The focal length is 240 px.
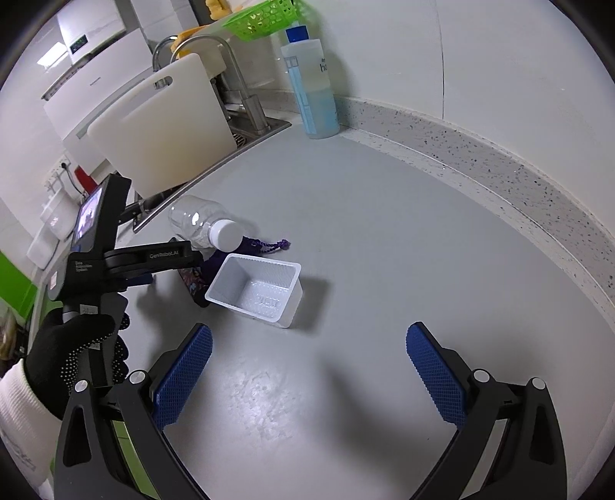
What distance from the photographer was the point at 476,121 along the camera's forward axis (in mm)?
190

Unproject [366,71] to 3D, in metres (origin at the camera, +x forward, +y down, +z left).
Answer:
(0.268, -0.291, -0.086)

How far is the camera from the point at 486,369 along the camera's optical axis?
0.443ft

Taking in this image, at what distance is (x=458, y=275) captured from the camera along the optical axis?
0.187m

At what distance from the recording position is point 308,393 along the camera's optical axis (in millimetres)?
165

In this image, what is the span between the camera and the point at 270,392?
0.564 ft

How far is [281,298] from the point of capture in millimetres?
219

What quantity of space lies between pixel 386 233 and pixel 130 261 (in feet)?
0.786

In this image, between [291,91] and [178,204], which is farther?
[291,91]

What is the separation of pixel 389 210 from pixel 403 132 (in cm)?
15.2

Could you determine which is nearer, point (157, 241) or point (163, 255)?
point (163, 255)

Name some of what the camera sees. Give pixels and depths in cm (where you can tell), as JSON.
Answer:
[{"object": "green basket", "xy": [265, 19]}, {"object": "blue liquid bottle", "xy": [315, 89], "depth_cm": 30.0}, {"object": "white plastic tub", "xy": [257, 289], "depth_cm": 23.2}]

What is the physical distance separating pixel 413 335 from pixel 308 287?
0.416 feet

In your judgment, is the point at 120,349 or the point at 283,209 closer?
the point at 120,349

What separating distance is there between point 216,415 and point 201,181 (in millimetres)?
397

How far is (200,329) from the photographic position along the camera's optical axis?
0.317 ft

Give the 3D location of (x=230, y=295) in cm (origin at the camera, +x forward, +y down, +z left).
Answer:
(22.1, 3.3, 7.9)

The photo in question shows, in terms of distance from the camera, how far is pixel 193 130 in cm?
37.4
